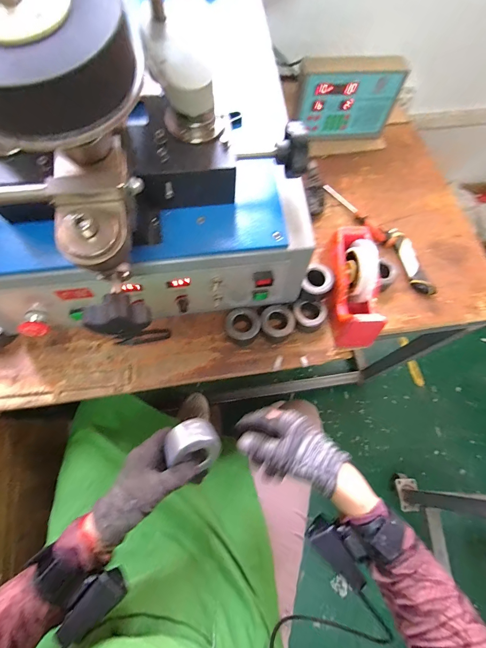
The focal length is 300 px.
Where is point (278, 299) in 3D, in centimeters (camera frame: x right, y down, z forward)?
(6.3, -4.4, 53.4)

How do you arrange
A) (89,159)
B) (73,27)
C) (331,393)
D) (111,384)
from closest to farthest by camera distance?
(73,27) → (89,159) → (111,384) → (331,393)

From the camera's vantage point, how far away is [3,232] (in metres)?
0.396

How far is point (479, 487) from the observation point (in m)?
1.037

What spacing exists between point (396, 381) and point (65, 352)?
113.0 cm

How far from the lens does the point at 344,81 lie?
2.120 ft

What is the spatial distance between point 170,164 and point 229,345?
30.4 cm

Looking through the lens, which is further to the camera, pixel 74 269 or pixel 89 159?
pixel 74 269

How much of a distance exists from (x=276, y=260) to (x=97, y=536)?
39.2 cm

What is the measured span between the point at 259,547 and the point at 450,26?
130.2 cm

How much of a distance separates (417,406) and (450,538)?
1.470 ft

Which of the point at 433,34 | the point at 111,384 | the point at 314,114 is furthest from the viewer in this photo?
the point at 433,34

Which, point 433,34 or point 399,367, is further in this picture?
point 399,367

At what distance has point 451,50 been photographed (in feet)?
2.774

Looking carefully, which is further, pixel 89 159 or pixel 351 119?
pixel 351 119

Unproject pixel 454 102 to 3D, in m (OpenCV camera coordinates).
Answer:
(0.682, -0.717, 0.972)

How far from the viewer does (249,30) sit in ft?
1.657

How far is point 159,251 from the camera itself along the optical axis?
0.398 meters

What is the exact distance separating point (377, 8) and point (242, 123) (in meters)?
0.642

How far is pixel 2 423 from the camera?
0.546 meters

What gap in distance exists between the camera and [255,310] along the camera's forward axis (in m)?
0.542

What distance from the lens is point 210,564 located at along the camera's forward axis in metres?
0.470

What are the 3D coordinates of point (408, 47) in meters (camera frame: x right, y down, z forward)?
(0.452, -0.754, 0.821)
